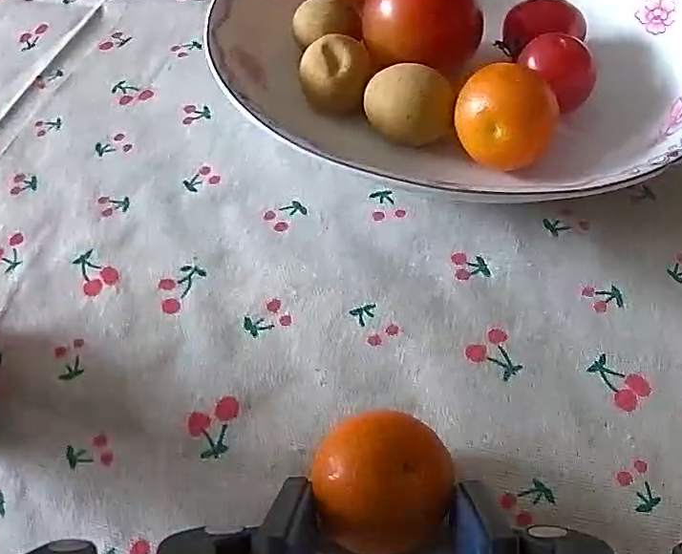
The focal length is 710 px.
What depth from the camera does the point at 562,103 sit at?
222mm

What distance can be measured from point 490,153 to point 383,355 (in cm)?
6.8

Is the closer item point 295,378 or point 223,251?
point 295,378

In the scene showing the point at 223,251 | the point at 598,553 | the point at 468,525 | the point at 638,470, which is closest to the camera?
the point at 598,553

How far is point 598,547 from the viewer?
87 millimetres

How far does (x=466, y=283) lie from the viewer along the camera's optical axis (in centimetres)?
20.6

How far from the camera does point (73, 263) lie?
21.8 cm

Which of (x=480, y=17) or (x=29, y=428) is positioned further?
(x=480, y=17)

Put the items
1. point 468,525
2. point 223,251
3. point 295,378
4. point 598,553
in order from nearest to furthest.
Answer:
point 598,553 < point 468,525 < point 295,378 < point 223,251

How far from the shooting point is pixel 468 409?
0.592ft

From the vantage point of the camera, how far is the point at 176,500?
170 millimetres

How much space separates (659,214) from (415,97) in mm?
88

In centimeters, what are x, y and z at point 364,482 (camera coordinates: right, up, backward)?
(0.4, -3.9, -13.2)

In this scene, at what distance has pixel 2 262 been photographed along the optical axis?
0.720ft

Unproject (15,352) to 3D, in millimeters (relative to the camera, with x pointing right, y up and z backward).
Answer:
(-98, -21, -198)

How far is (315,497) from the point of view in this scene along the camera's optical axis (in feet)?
0.446

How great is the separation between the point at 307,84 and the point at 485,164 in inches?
2.55

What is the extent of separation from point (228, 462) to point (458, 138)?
0.124 metres

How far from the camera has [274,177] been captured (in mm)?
235

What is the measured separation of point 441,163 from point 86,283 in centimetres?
11.7

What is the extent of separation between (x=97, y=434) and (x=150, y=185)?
0.297 ft

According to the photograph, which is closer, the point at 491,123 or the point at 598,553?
the point at 598,553

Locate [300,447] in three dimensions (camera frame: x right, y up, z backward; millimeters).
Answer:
(-11, -43, -178)
